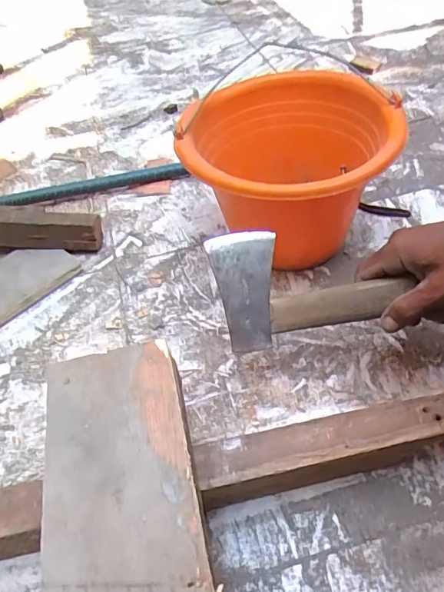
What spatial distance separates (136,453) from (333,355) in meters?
0.258

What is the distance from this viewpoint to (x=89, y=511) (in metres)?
0.297

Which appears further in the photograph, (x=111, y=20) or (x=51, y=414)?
(x=111, y=20)

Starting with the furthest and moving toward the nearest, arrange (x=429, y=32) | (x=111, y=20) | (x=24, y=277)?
(x=111, y=20) → (x=429, y=32) → (x=24, y=277)

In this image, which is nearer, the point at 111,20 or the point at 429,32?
the point at 429,32

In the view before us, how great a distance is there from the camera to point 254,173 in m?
0.610

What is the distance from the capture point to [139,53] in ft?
3.651

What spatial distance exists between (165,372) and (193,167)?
224 mm

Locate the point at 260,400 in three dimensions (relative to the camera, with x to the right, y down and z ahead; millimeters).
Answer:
(39, 107, 470)

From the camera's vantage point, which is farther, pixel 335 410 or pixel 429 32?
pixel 429 32

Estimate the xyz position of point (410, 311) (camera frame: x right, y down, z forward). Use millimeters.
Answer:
(160, 13, 390)

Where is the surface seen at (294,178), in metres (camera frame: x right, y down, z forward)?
(0.097, -0.157, 0.616)

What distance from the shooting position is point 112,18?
131.4 centimetres

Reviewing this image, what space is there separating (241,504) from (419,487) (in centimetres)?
15.6

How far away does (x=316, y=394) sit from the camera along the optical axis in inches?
18.43

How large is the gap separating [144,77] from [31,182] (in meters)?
0.412

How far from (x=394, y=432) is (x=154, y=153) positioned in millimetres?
616

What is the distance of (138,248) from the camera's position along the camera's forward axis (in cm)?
63.9

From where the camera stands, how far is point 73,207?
716 millimetres

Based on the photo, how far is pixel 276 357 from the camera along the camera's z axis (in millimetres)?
502

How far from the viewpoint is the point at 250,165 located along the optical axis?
0.606 meters

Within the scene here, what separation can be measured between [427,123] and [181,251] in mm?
486

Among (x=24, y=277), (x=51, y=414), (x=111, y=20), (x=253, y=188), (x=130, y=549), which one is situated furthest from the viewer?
(x=111, y=20)
